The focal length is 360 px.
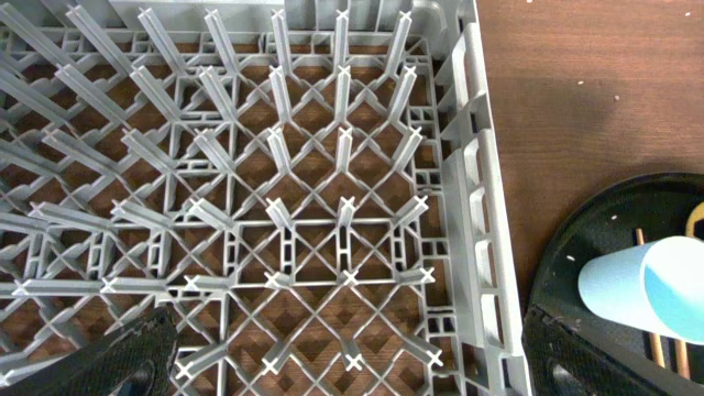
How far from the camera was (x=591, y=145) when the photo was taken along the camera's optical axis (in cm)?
38.6

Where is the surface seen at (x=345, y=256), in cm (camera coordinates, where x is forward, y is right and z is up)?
(32.5, -0.6, -5.2)

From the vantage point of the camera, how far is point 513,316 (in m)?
0.23

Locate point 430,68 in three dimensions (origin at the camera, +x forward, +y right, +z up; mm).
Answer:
(377, 82, 138)

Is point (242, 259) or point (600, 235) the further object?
point (600, 235)

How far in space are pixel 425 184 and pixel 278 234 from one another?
0.484 feet

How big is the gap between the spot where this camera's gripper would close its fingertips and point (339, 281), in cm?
22.4

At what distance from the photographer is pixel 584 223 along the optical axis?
35.8 cm

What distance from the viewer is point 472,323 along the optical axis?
28.4 centimetres

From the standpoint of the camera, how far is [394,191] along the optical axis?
34.8 cm

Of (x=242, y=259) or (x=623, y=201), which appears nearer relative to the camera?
(x=242, y=259)

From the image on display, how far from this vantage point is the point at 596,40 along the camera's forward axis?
0.42 m

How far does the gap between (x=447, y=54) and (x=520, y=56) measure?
0.11 metres

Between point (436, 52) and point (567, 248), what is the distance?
239mm

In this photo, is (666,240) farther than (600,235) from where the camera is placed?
No

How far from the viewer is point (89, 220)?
0.29 metres

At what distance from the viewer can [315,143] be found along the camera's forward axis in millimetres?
349

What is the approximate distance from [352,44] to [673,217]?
382 mm

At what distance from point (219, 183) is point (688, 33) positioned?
57.7 centimetres

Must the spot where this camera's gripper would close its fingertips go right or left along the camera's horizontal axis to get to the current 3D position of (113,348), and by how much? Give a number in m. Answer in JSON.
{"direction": "left", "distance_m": 0.047}

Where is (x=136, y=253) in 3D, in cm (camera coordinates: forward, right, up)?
(31.0, -18.9, -4.8)

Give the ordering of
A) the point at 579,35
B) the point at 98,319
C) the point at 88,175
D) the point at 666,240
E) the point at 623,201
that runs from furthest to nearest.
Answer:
the point at 579,35 → the point at 623,201 → the point at 88,175 → the point at 98,319 → the point at 666,240

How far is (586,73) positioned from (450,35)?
195 millimetres

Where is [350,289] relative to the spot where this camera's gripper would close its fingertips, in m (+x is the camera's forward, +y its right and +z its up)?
(0.225, -0.001, -0.048)

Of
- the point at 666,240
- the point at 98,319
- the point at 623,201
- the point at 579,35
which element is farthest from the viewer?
the point at 579,35

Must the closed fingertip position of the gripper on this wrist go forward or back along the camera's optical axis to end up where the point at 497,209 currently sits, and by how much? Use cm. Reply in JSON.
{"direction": "forward", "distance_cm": 15.8}

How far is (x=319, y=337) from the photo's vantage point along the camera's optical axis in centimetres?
31.3
